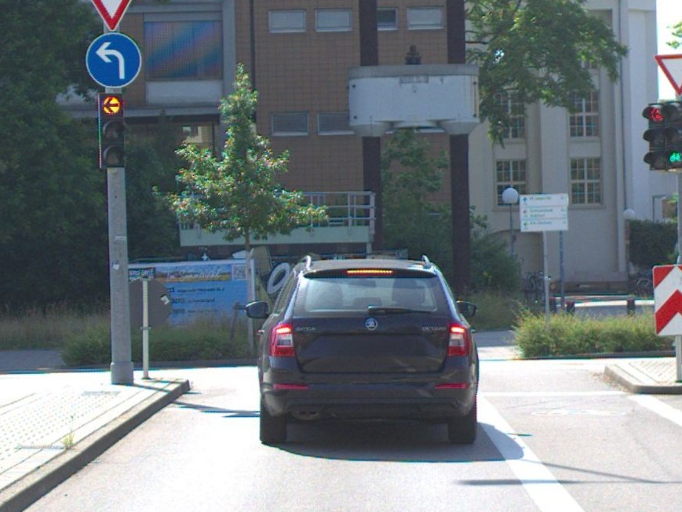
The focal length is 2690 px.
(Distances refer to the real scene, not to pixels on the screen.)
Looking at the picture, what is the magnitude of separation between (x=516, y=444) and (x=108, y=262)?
5430 centimetres

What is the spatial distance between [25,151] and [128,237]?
24.1 feet

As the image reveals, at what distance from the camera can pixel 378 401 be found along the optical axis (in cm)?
2042

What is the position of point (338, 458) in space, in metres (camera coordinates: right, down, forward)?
(-0.02, 1.47, 19.69)

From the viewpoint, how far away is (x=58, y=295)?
75.6 meters

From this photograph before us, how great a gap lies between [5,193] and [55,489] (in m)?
53.1

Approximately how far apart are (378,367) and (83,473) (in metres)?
3.44

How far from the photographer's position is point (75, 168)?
228 feet

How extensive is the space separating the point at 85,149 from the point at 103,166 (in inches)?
31.2

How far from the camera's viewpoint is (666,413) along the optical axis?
2483 centimetres

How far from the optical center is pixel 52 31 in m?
69.7

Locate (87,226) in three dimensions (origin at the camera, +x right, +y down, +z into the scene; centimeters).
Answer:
(-660, -76, 7028)

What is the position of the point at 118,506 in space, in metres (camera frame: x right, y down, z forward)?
(-1.31, 1.46, 15.82)

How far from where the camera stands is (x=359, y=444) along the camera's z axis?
20.9 metres

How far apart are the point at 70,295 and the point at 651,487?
5894cm

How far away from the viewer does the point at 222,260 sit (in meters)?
66.8

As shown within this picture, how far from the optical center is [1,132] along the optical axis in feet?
224

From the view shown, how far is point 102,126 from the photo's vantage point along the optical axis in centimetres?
7948
